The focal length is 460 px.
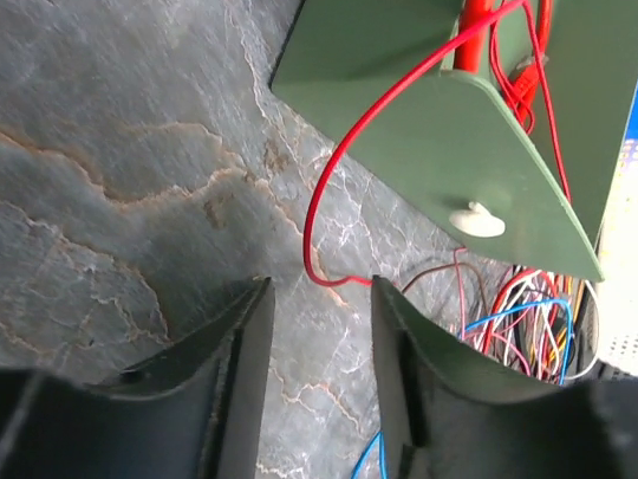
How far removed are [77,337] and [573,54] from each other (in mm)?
297

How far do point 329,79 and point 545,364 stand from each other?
349mm

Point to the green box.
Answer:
[472, 127]

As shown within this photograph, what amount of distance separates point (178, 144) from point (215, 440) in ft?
0.252

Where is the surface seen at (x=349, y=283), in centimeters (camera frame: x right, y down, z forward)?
(1.2, 1.8, 18.7)

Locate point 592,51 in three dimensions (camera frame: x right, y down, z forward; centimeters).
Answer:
(16.0, -11.0, 26.5)

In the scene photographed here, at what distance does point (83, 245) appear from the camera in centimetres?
10.9

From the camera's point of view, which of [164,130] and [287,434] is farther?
[287,434]

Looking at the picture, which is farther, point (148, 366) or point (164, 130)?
point (164, 130)

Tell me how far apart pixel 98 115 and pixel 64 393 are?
85mm

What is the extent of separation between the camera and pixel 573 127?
0.259m

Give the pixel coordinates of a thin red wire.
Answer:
(307, 243)

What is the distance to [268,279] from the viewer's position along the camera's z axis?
14.5 centimetres

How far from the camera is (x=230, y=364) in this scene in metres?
0.086

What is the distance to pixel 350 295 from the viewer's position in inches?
7.44

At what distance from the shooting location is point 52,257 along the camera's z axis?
4.10 inches

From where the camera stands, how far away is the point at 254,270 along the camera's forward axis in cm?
14.9

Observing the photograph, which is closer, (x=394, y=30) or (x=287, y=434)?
(x=394, y=30)

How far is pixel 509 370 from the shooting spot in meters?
0.078
